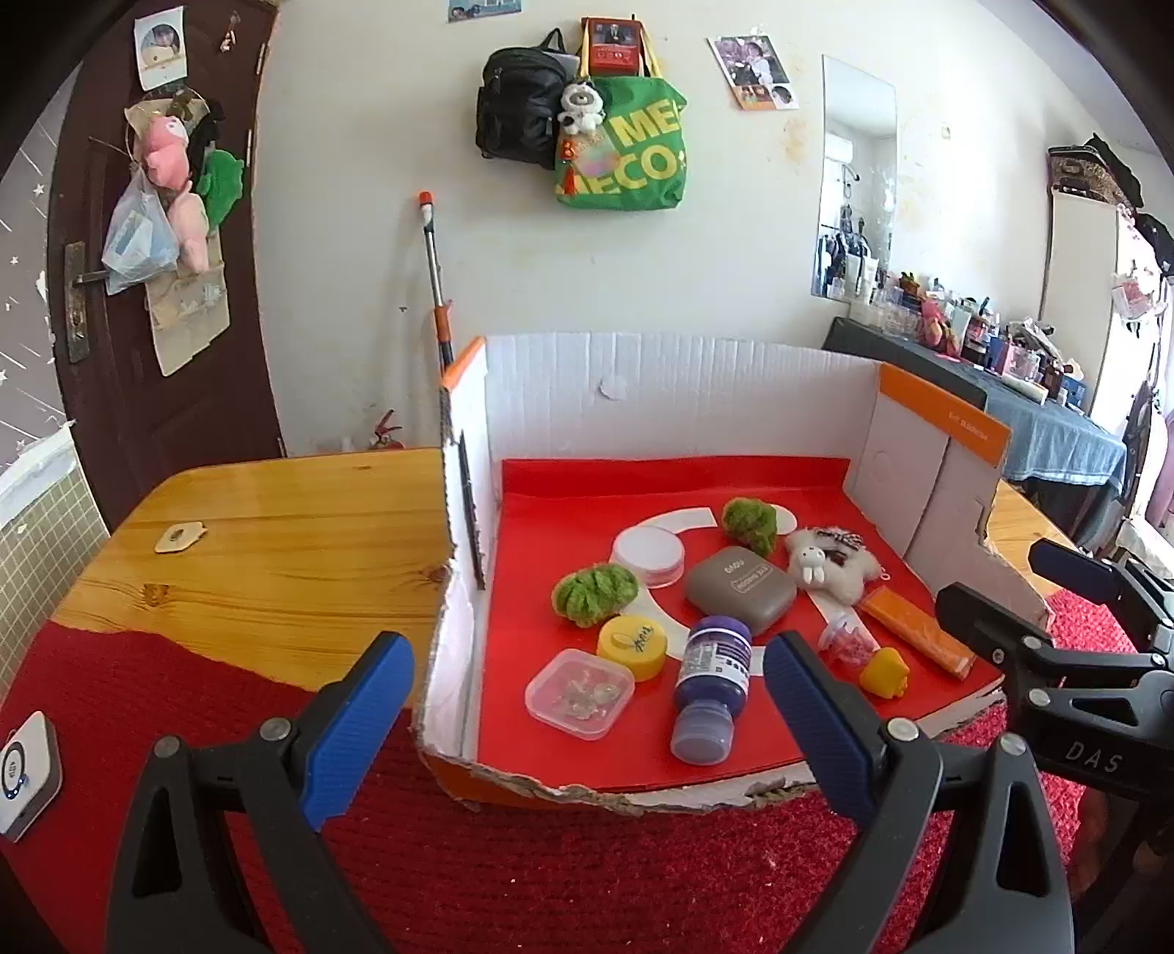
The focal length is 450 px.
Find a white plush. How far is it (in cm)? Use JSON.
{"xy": [833, 564], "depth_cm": 22.0}
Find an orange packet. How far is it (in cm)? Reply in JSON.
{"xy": [917, 631], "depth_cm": 17.6}
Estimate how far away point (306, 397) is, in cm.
124.7
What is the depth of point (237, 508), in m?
0.286
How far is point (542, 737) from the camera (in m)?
0.151
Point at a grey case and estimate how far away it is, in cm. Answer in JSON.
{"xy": [740, 588], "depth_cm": 20.0}
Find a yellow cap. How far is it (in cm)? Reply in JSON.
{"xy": [632, 646], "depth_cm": 17.8}
